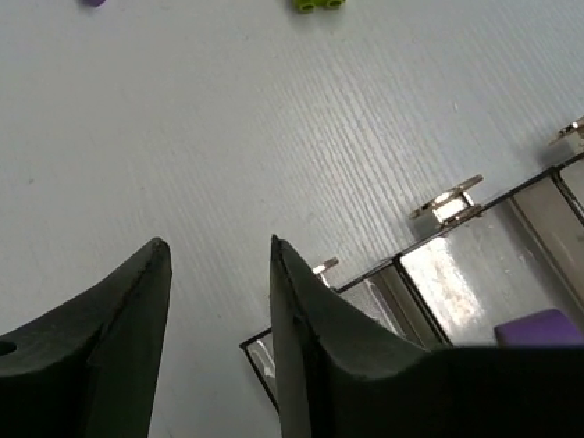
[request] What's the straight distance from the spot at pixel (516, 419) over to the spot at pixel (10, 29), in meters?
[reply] 0.386
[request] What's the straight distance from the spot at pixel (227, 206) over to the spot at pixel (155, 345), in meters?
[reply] 0.188
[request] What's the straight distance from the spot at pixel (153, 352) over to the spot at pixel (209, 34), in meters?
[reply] 0.248
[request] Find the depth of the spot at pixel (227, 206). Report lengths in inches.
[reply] 12.4
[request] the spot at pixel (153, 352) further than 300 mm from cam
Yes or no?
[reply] No.
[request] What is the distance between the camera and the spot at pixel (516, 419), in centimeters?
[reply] 3.3
